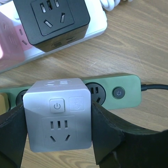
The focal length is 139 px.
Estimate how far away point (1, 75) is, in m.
0.220
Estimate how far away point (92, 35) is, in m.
0.184
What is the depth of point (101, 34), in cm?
20.5
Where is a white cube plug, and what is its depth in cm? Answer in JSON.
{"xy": [58, 119], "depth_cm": 11.9}
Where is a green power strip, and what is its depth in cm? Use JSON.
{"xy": [119, 92], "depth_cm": 18.9}
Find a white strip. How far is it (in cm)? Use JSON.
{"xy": [98, 24], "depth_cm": 17.6}
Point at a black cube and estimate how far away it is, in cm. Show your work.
Location: (53, 17)
Edges: (22, 26), (88, 26)
Span in pixels = 88 − 22 = 66 px
Real span ≈ 5.8 cm
Depth = focal length × real span ÷ span in pixels = 139 × 5.8 ÷ 66 = 12.2 cm
